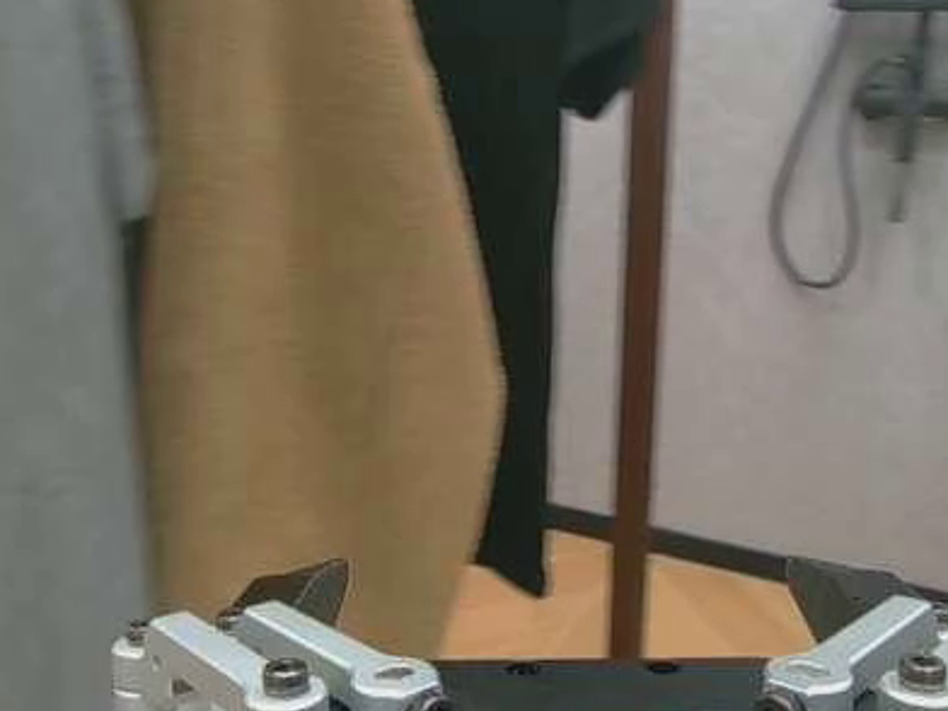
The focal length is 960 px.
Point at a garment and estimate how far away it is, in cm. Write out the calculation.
Position in the image: (320, 380)
Edge pixels: (152, 218), (463, 195)
Span in pixels = √((463 - 152)² + (218 - 195)²) = 312 px
Actual span ≈ 13.1 cm
Distance = focal length · actual span / span in pixels = 960 · 13.1 / 312 = 40.3 cm
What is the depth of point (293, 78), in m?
0.39
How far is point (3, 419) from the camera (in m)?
0.34
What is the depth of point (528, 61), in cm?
67.9
